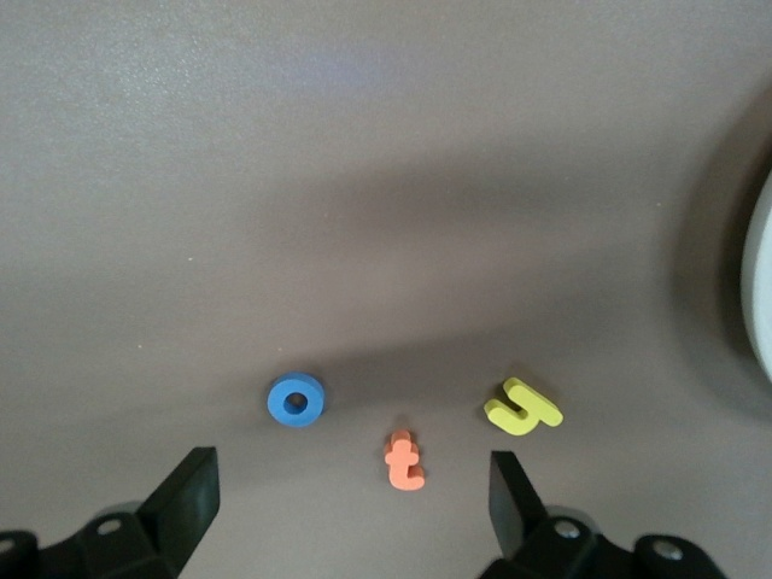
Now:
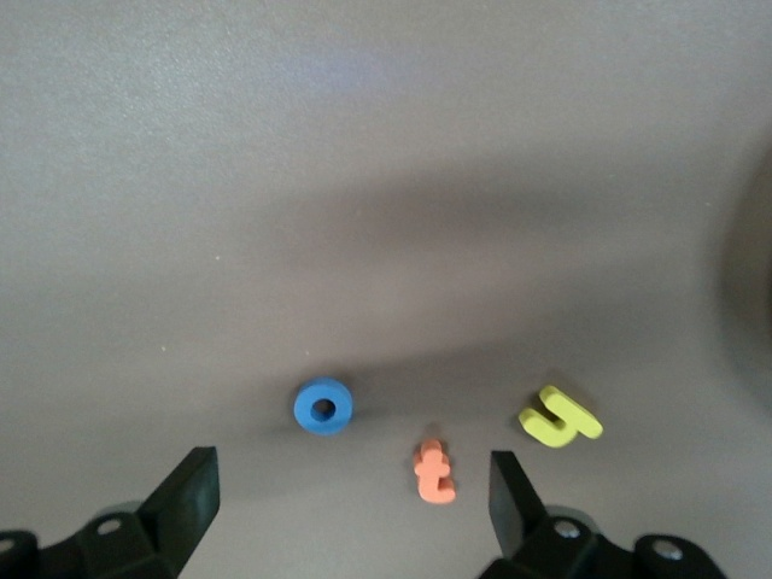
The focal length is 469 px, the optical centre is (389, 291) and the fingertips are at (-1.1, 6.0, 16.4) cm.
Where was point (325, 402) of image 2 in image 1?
[297, 395]
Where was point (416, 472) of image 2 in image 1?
[387, 461]
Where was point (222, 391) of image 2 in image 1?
[198, 387]
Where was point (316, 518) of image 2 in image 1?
[292, 506]
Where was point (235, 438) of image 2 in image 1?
[210, 432]
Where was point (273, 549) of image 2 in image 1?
[251, 537]
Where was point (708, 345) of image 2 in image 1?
[662, 337]
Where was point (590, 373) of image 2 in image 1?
[551, 364]
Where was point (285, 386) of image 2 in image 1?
[260, 380]
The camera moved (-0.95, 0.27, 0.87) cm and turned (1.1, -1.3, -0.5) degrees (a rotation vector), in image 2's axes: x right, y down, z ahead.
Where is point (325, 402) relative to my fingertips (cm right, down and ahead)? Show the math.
Match in image 1: (297, 395)
Lens distortion: small
Corrected for the turn = (297, 395) rotated by (-1.1, 1.3, 0.5) degrees = (307, 403)
Shift in x = 307 - 325 = -18 px
Pixels from centre = 307 - 389 = -82 px
Depth = (focal length * move right - pixels from centre * move ahead) / shift = (469 * (-0.95) - (-82) * 0.87) / (-18) = (-445.55 - (-71.34)) / (-18) = -374.21 / (-18) = 20.8 cm
Right of the camera = (x - centre x) * depth / focal length = (325 - 389) * 20.8 / 469 = -2.8 cm
Down from the camera = (y - centre y) * depth / focal length = (402 - 291) * 20.8 / 469 = 4.9 cm
Offset = (right, down, depth) - fingertips = (-2.8, 4.9, 20.8) - (-1.1, 6.0, 16.4) = (-1.7, -1.1, 4.4) cm
Is that point where the fingertips would close? no
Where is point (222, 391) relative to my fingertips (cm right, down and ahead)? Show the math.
Match in image 1: (198, 387)
Lens distortion: small, but the point shifts too little to triangulate reliably
Depth ≈ 20.5 cm
Right of the camera = (x - centre x) * depth / focal length = (222 - 389) * 20.5 / 469 = -7.3 cm
Down from the camera = (y - centre y) * depth / focal length = (391 - 291) * 20.5 / 469 = 4.4 cm
Offset = (right, down, depth) - fingertips = (-7.3, 4.4, 20.5) - (-1.1, 6.0, 16.4) = (-6.2, -1.6, 4.1) cm
Is that point where the fingertips would close? no
